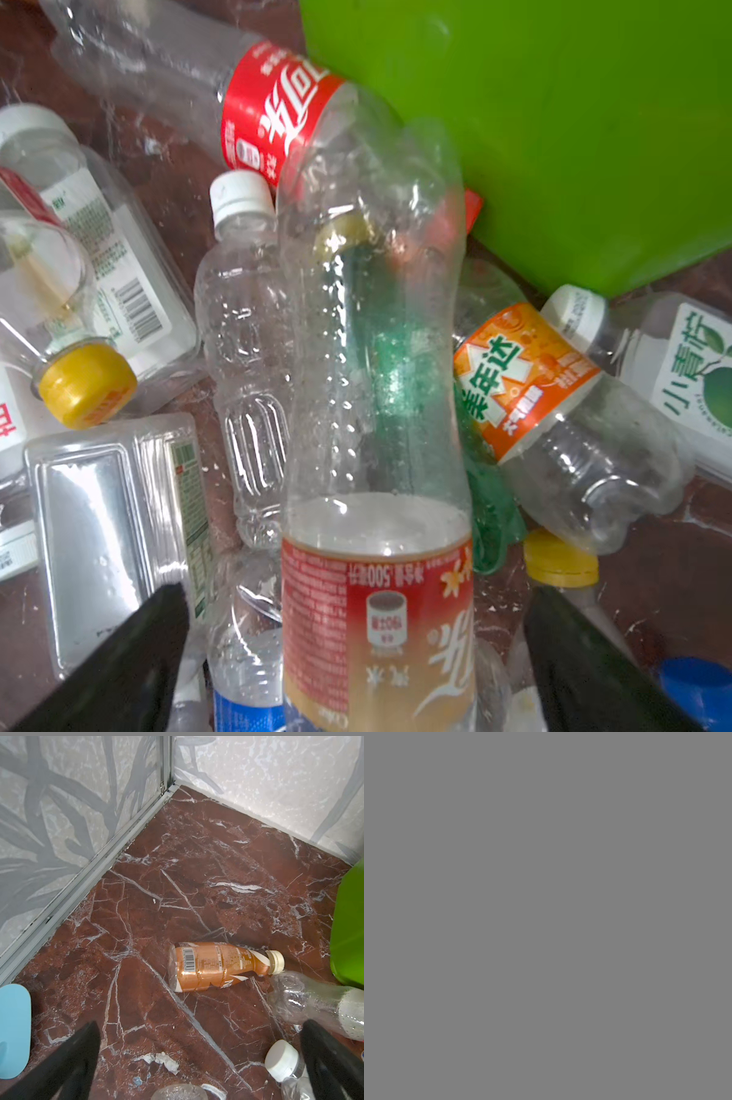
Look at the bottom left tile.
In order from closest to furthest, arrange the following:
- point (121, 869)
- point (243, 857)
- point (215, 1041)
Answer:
point (215, 1041) → point (121, 869) → point (243, 857)

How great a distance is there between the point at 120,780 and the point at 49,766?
147 millimetres

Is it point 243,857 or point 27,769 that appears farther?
point 243,857

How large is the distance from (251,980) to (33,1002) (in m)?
0.293

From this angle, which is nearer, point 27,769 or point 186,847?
point 27,769

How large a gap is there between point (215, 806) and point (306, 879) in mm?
252

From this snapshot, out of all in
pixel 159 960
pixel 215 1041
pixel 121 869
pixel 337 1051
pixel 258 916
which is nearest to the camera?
pixel 337 1051

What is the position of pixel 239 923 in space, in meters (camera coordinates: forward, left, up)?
(0.341, -0.099, -0.009)

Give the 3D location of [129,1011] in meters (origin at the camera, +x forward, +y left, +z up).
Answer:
(0.277, 0.068, -0.115)

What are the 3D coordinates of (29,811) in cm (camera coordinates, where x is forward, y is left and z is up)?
(29.3, 20.2, 13.4)

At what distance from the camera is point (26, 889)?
340mm

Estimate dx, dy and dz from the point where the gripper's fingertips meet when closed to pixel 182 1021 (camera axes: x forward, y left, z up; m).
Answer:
(0.181, 0.007, -0.079)

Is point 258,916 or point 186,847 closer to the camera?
point 258,916

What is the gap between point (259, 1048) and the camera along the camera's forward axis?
0.265 meters

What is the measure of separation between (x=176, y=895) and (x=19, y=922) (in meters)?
0.254

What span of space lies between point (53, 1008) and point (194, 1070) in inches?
7.53

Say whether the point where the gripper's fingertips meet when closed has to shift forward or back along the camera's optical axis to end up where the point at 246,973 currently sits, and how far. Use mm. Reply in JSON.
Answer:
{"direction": "forward", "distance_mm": 174}

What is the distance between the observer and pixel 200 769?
1.560 feet

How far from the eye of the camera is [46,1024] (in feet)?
0.874

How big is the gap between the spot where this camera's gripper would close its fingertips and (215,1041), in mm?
204

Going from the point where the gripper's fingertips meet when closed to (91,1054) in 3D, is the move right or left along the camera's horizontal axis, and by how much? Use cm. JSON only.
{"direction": "left", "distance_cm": 4.7}

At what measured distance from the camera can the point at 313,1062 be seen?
80mm

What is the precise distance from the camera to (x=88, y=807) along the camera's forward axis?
0.375 metres

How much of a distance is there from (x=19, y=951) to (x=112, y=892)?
168mm

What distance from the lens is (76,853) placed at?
396 mm

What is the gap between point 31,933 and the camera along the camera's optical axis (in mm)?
363

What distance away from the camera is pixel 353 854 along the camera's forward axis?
43.4 cm
